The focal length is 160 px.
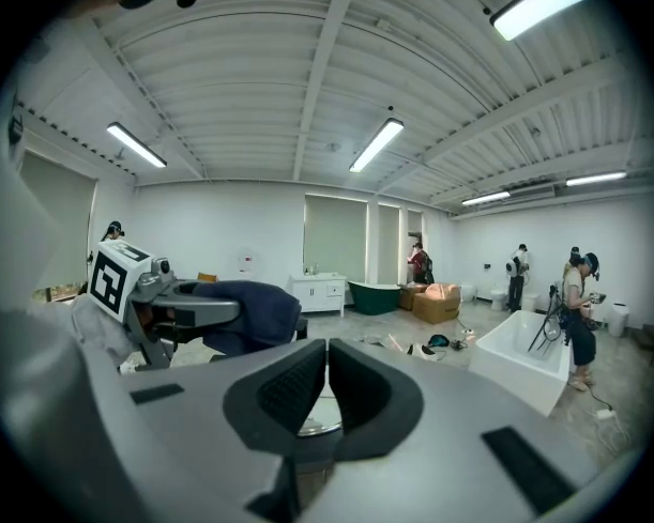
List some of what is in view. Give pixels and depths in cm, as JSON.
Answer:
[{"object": "cloth", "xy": [247, 313], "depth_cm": 18.1}]

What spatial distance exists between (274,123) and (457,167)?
312.4cm

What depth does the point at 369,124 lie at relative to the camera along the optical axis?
1.653 m

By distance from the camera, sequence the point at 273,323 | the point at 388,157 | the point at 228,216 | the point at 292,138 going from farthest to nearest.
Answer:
1. the point at 228,216
2. the point at 388,157
3. the point at 292,138
4. the point at 273,323

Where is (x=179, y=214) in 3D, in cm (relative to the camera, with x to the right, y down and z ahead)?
(-305.0, -97.6, 258.0)

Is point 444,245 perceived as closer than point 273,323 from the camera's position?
No

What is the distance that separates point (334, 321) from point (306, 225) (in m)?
2.015

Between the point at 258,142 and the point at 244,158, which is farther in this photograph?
the point at 244,158

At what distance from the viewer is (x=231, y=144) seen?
195.6cm

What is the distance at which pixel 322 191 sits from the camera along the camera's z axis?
3.395 m

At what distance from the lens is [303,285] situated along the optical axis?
2837mm

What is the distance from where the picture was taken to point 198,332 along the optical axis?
6.27 inches

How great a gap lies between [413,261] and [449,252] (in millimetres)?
1541

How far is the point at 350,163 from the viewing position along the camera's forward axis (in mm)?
2642

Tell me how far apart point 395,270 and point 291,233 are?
108.68 inches

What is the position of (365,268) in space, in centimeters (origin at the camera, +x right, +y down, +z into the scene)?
(92.2, 18.0, 379.5)

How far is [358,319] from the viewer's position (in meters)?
2.930

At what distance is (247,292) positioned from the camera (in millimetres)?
189
